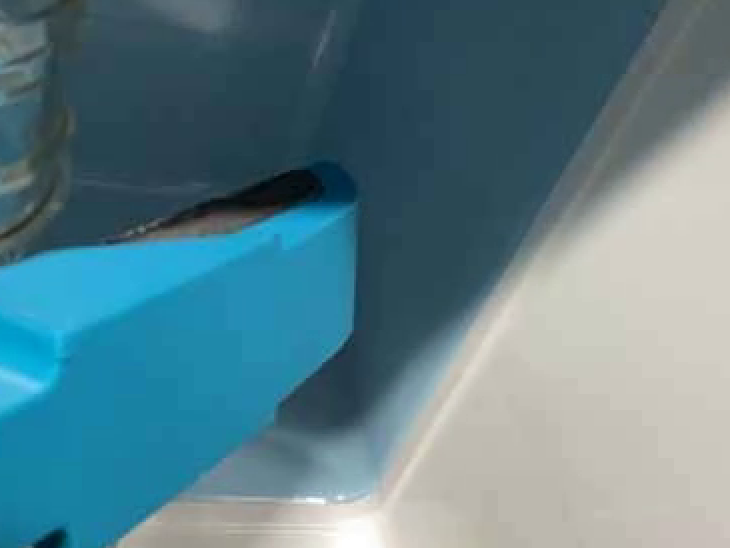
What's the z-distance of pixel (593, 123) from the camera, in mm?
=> about 161 mm
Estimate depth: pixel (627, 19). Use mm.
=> about 156 mm
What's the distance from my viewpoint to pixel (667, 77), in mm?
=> about 147 mm
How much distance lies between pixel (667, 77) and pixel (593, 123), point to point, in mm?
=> about 17 mm
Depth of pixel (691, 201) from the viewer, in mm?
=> about 140 mm
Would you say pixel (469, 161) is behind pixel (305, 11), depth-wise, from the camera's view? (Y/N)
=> N
